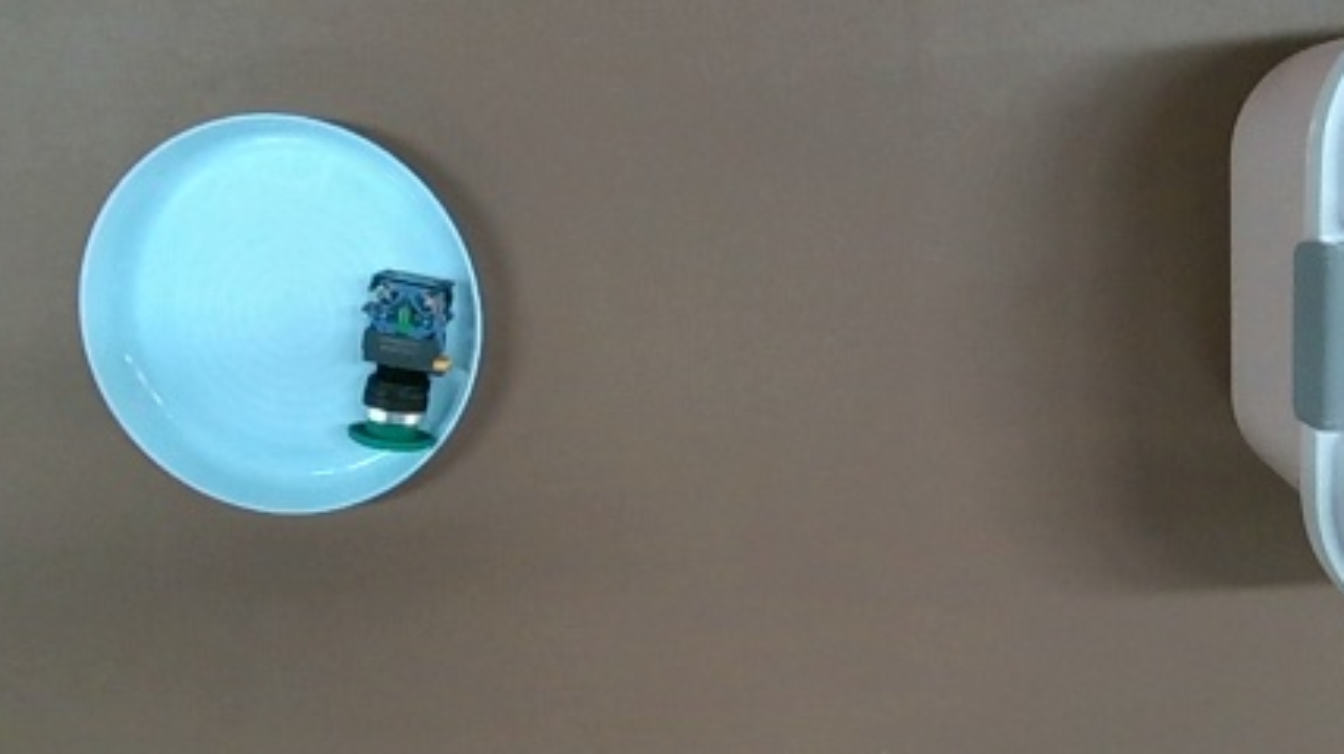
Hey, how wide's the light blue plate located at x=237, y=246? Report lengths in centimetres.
18.5 centimetres

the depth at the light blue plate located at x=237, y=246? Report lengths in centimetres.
56.6 centimetres

